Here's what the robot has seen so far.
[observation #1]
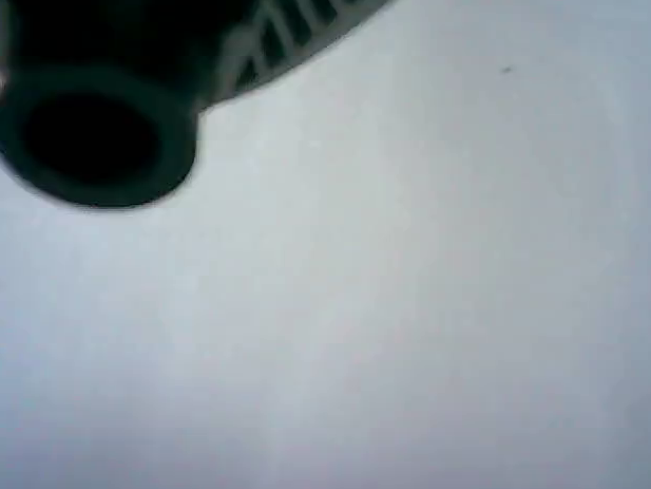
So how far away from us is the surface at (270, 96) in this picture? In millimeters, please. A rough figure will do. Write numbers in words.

one hundred seventy-three millimetres

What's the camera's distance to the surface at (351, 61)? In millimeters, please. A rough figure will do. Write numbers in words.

one hundred sixty-seven millimetres

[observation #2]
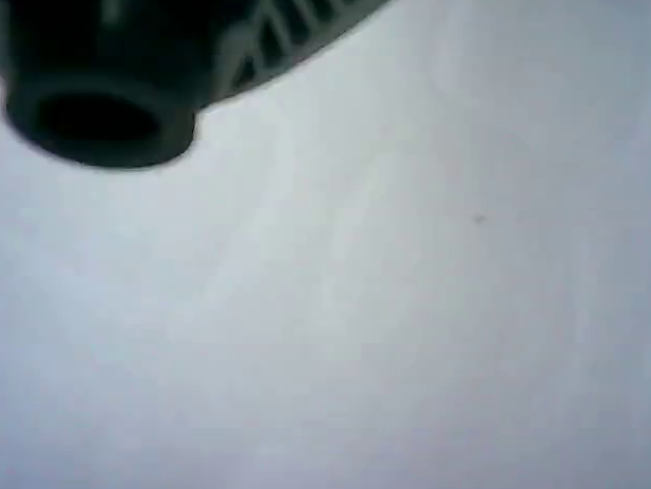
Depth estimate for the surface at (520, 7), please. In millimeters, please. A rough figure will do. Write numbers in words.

one hundred eighty-four millimetres

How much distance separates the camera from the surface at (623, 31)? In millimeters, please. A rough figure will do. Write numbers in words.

one hundred eighty-six millimetres

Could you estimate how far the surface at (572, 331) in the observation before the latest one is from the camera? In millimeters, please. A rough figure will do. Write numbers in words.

two hundred nine millimetres

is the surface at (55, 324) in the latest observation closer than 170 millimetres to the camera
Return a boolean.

false

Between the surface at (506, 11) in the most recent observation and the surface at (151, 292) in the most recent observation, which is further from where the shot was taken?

the surface at (151, 292) in the most recent observation

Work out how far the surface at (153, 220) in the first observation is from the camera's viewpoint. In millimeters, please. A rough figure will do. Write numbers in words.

one hundred ninety-nine millimetres

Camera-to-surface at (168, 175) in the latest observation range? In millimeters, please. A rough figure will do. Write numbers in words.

two hundred sixteen millimetres

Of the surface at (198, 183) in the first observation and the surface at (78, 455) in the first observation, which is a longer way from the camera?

the surface at (78, 455) in the first observation

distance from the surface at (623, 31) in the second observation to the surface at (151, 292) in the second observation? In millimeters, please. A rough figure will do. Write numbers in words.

two hundred thirty-eight millimetres

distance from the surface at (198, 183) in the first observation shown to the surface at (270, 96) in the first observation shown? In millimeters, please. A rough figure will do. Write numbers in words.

forty-five millimetres

